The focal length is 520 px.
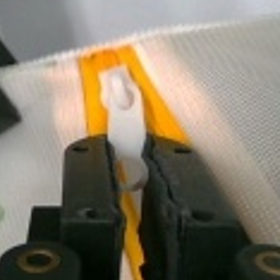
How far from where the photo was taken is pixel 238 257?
2.88 inches

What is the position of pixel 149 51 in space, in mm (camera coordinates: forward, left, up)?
(136, -2, 23)

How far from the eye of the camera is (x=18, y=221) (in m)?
0.14

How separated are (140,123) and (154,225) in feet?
0.11

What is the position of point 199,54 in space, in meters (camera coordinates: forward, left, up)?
(0.144, -0.016, 0.023)

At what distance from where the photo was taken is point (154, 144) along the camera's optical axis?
0.11 meters

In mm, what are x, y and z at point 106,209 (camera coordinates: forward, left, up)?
(80, 5, -11)

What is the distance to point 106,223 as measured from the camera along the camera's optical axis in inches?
3.04

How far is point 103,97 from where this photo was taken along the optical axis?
129 millimetres

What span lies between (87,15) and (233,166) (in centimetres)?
7.2

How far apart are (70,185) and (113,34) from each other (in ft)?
0.30

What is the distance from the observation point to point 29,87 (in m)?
0.13

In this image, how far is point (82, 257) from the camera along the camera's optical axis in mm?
77

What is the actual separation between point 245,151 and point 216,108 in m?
0.01

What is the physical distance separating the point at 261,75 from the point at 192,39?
0.073ft

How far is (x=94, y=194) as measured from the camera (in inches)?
3.34

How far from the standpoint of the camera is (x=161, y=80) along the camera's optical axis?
0.14m
